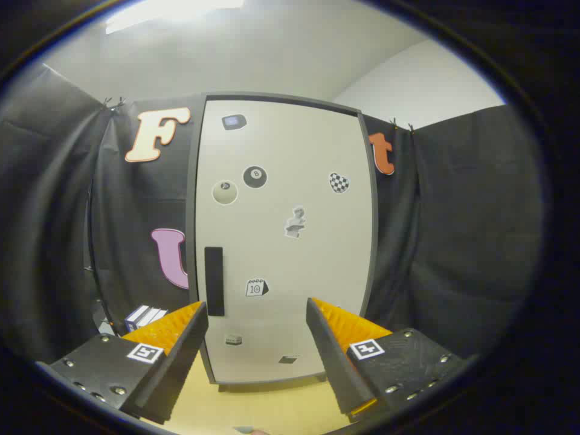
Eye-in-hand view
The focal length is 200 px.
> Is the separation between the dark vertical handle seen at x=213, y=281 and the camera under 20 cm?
no
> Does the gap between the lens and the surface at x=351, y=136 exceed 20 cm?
yes
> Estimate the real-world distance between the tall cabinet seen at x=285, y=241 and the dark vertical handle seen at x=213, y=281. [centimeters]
approx 15.1 cm
